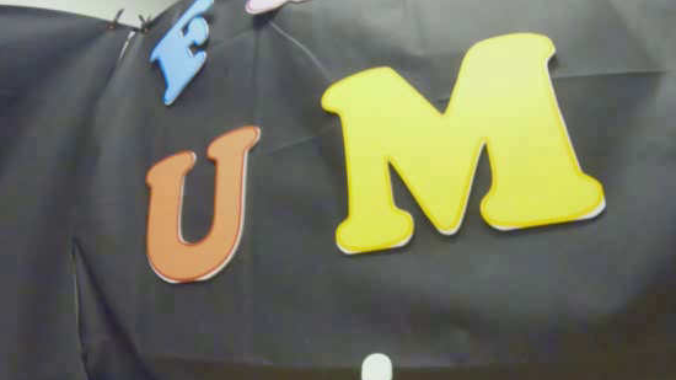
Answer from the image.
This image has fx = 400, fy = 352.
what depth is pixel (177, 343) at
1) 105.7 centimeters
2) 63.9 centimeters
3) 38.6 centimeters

2

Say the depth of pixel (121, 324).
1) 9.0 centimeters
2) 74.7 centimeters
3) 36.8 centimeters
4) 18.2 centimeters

2

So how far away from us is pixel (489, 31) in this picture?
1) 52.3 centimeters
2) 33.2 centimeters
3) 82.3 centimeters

1

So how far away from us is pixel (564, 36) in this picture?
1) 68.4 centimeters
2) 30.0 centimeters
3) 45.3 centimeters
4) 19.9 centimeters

3

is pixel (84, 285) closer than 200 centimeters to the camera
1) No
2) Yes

2

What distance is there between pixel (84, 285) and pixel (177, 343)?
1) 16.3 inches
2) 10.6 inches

1

